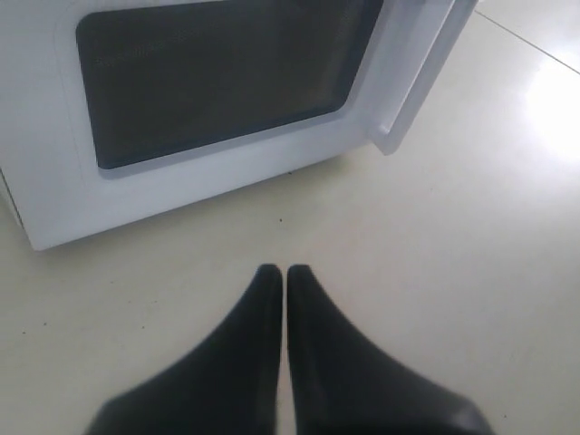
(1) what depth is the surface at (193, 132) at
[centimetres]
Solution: Maybe 34.0 centimetres.
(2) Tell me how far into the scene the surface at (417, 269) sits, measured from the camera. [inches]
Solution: Looks like 16.3 inches.
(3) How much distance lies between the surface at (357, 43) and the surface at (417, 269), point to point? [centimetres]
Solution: Roughly 20.8 centimetres in a straight line.
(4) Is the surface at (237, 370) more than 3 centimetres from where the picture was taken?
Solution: Yes
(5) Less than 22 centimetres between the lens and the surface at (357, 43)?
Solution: No
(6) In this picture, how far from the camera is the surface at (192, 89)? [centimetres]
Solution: 30.8 centimetres from the camera.
